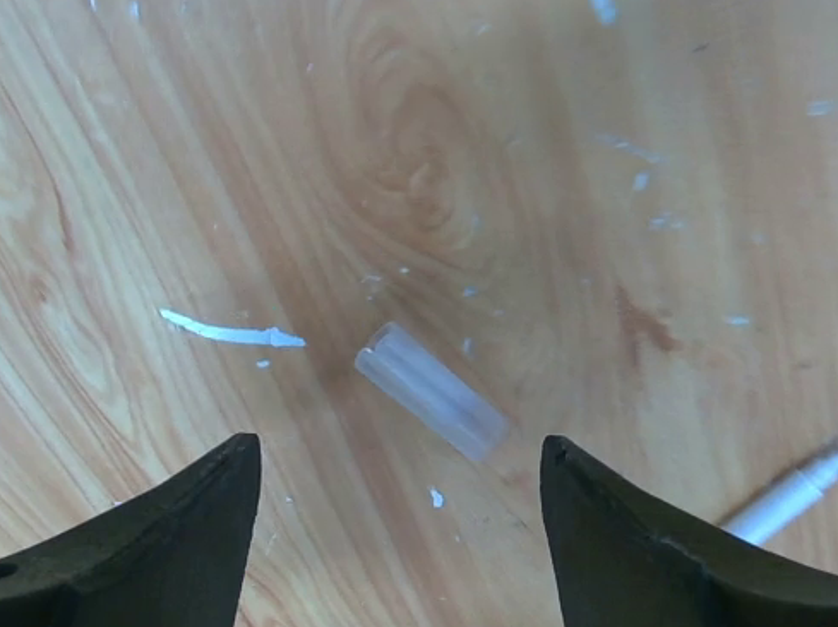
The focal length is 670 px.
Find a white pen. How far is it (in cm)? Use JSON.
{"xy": [799, 489], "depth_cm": 18.2}
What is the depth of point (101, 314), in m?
0.15
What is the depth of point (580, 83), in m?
0.14
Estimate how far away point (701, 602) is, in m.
0.07
